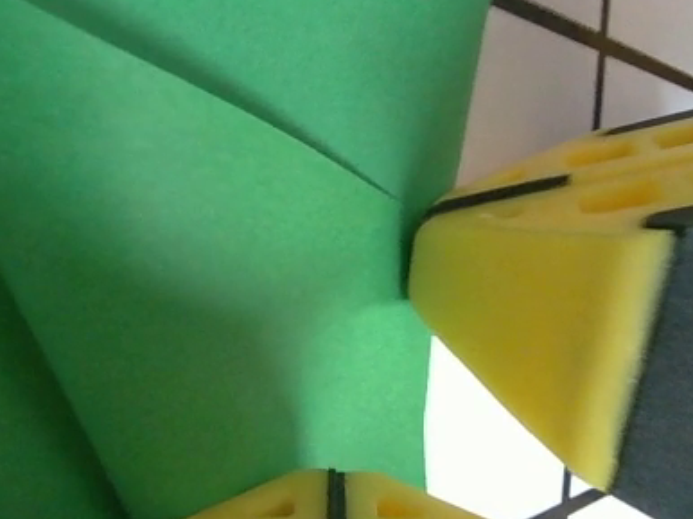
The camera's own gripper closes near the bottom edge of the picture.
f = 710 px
Camera view: the green paper sheet at x=108, y=153 left or right of the gripper?
From what I can see, left.

How far into the scene is the green paper sheet at x=108, y=153, counting from the camera?
7 cm from the camera.

